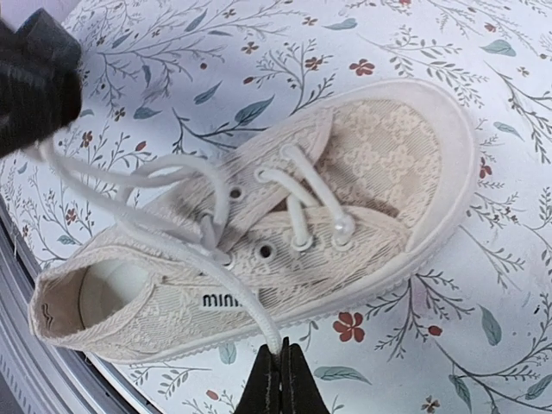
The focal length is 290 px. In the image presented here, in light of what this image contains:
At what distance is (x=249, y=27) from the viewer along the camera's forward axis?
0.224 metres

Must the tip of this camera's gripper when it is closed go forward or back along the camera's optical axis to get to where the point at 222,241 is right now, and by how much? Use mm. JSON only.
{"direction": "forward", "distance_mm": 21}

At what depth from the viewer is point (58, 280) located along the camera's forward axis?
4.49 inches

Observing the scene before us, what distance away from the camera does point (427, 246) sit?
0.110 metres

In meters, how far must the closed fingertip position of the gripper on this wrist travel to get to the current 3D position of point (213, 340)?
0.038

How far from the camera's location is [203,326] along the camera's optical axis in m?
0.113

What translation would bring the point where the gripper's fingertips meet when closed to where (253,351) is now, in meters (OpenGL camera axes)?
(-0.015, -0.032, -0.062)

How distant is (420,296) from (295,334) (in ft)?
0.236

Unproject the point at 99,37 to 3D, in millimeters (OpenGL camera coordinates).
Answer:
(-237, 224, -299)

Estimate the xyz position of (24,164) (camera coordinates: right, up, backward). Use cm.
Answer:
(-31.9, 5.2, -27.3)

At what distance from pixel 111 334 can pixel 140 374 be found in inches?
3.47

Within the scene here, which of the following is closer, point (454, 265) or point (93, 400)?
point (454, 265)

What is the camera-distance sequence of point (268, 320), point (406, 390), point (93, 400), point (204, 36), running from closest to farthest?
point (268, 320), point (406, 390), point (93, 400), point (204, 36)

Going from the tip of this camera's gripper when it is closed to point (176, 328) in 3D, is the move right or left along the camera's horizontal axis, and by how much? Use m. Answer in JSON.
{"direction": "left", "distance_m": 0.044}

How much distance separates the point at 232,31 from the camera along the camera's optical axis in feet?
0.748

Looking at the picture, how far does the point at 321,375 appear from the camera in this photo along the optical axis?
143 millimetres

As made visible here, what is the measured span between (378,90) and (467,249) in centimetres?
10.0

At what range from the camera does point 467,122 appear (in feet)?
0.356

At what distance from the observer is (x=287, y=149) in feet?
0.405

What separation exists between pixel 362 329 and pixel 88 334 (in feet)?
0.449

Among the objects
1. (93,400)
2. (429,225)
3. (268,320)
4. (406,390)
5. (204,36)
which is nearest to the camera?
(268,320)

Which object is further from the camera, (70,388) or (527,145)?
(70,388)

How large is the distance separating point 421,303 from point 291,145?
10.7 cm

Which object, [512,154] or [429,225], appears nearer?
[429,225]

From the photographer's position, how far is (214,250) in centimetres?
11.2

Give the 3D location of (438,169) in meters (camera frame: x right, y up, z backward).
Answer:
(0.066, 0.015, -0.108)

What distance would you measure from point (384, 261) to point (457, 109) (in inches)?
2.99
